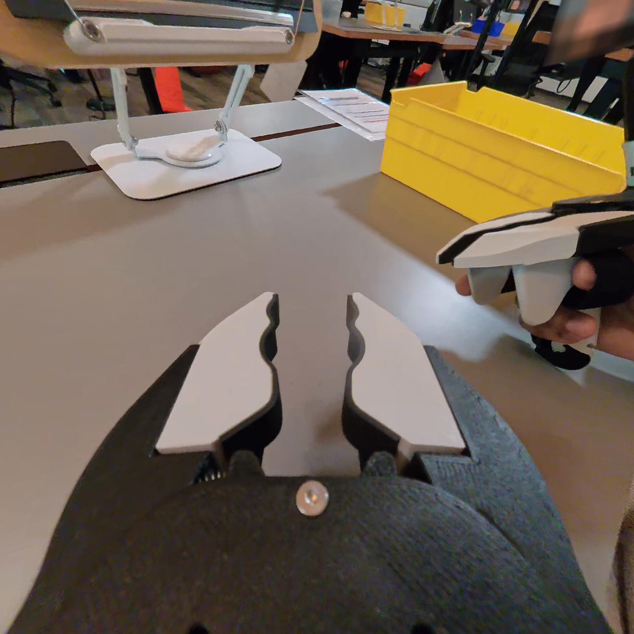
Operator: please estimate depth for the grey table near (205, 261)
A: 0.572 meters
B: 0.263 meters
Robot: B: 0.263 meters
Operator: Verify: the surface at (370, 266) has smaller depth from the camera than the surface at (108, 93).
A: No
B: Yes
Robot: B: Yes
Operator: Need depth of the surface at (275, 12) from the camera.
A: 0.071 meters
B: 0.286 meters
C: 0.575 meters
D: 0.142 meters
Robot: B: 0.286 meters
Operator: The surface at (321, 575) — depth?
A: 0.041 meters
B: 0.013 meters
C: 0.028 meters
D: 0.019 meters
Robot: A: 0.041 meters
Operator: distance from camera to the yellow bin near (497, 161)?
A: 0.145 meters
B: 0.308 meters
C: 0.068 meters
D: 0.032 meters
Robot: B: 0.308 meters
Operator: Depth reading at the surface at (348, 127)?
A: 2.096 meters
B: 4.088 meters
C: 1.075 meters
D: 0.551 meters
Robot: D: 0.551 meters
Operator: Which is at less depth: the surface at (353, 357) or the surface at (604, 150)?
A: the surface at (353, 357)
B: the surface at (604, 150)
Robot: A: the surface at (353, 357)
